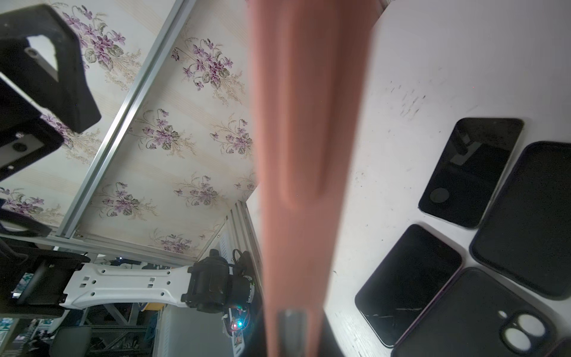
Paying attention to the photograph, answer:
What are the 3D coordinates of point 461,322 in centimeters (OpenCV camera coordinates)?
(19.3, 15.0, 22.1)

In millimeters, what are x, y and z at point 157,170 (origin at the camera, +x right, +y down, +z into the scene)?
(-385, -20, 593)

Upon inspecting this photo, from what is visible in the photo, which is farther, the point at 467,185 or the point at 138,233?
the point at 138,233

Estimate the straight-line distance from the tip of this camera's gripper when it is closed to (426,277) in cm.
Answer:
24.9

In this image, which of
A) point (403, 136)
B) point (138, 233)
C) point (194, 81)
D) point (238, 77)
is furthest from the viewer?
point (138, 233)

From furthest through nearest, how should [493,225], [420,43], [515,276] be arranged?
[420,43]
[493,225]
[515,276]

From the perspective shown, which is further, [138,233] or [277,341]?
[138,233]

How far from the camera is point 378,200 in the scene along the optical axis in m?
0.35

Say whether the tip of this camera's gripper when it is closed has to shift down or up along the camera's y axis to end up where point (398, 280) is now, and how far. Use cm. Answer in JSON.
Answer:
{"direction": "down", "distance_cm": 8.2}

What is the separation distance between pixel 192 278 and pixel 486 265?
1.527ft

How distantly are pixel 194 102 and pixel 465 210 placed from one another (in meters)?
0.61

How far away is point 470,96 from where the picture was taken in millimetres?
312

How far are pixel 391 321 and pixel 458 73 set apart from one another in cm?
38.3

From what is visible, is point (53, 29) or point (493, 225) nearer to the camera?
point (53, 29)

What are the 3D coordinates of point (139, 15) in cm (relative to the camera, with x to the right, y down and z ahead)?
(-32.3, -32.9, 43.6)

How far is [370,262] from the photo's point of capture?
12.55 inches

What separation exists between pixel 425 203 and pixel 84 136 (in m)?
0.74

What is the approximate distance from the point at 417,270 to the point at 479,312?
6.3cm

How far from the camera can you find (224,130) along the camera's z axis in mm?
615

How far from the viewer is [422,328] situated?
241mm

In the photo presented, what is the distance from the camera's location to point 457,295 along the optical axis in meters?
0.23

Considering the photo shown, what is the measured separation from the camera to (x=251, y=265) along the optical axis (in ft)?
1.72

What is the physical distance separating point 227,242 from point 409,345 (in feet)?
1.77

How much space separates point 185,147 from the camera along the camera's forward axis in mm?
595

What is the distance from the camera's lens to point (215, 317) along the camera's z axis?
54.7 centimetres

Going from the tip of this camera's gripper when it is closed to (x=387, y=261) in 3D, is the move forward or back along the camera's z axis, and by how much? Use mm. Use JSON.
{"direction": "forward", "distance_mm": 199}

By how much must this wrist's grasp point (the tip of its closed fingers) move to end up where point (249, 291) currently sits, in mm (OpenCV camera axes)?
(-88, 195, 368)
